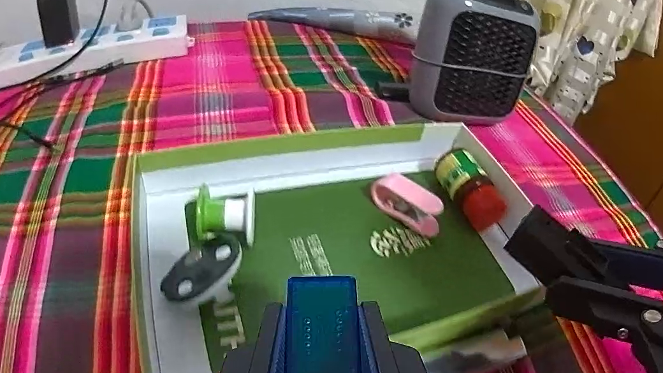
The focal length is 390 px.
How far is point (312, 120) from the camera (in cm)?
32.4
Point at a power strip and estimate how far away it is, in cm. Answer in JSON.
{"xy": [90, 51], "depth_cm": 34.2}
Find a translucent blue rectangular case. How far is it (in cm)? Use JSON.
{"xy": [322, 354], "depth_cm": 10.7}
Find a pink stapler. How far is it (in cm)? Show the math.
Pixel: (405, 204)
Edges: (375, 180), (437, 222)
Span in pixels = sqrt((437 - 375)^2 + (222 - 180)^2) = 75 px
Physical span: about 4.9 cm
Depth = focal length * physical span / span in pixels = 390 * 4.9 / 75 = 25.5 cm
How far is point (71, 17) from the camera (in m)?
0.33
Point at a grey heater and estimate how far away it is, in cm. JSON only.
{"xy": [472, 54], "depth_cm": 29.5}
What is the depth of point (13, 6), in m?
0.40
